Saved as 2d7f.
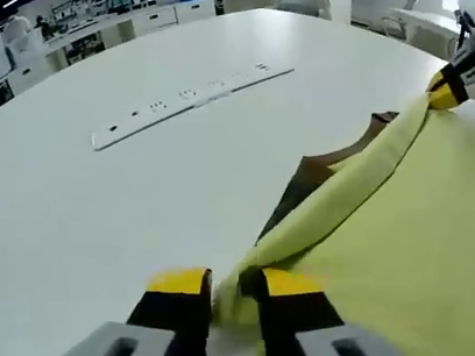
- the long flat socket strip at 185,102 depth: 29.9cm
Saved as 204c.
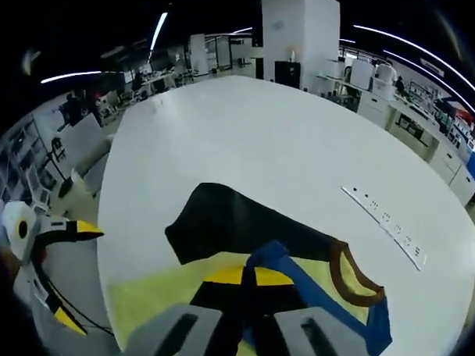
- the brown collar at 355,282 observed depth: 17.3cm
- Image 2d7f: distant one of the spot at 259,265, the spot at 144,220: the spot at 144,220
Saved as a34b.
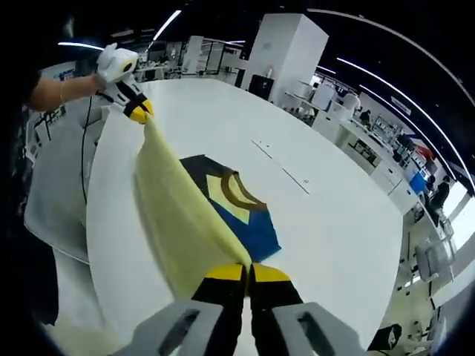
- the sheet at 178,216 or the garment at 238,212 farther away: the garment
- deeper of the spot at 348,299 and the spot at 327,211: the spot at 327,211
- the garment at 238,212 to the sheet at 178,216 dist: 16.4cm
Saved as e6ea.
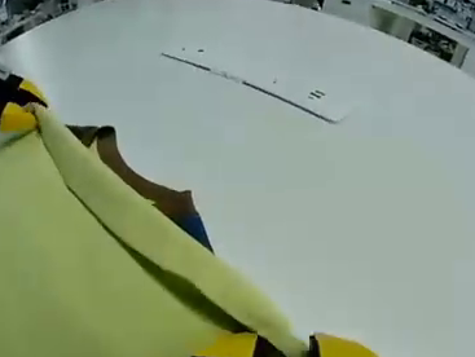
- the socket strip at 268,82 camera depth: 30.9cm
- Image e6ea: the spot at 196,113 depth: 25.9cm
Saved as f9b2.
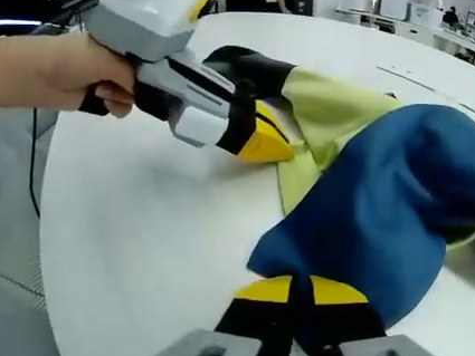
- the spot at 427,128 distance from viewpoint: 10.1cm
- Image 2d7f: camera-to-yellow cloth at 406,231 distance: 14.4cm
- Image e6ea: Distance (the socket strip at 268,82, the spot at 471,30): 609.6cm
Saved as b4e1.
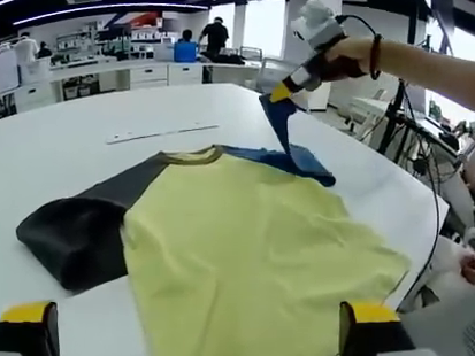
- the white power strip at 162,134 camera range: 56.3cm
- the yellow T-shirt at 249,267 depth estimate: 26.2cm
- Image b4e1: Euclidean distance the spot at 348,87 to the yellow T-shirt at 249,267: 536.8cm
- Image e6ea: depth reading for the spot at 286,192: 18.9cm
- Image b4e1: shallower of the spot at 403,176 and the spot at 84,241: the spot at 84,241
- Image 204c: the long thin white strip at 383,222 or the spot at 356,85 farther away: the spot at 356,85
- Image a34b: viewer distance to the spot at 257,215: 33.6cm
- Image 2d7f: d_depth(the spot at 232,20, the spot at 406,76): 35.5cm
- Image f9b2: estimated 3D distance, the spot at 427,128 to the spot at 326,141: 8.7cm
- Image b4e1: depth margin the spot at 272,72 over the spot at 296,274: 263.2cm
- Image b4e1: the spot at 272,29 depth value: 503.4cm
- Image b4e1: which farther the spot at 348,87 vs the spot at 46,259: the spot at 348,87
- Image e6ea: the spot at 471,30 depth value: 330.0cm
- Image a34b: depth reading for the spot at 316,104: 201.6cm
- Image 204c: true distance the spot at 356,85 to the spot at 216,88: 176.6cm
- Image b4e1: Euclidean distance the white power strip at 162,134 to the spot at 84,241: 37.6cm
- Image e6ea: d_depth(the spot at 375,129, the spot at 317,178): 5.1cm
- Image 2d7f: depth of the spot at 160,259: 15.6cm
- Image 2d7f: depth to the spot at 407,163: 18.8cm
